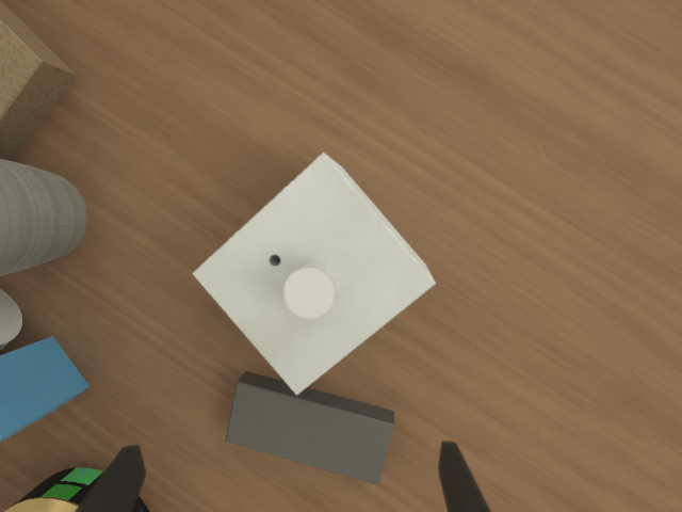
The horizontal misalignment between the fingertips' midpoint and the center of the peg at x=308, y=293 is 3 cm.
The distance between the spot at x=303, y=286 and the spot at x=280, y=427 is 11 cm.
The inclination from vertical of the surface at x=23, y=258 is 4 deg.
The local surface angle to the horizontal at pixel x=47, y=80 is 90 deg.
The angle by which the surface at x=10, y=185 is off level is 88 deg.
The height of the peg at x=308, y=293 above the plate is 2 cm.
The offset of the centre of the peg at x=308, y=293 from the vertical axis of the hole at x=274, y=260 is 2 cm.
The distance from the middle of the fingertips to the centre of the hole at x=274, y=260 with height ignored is 4 cm.
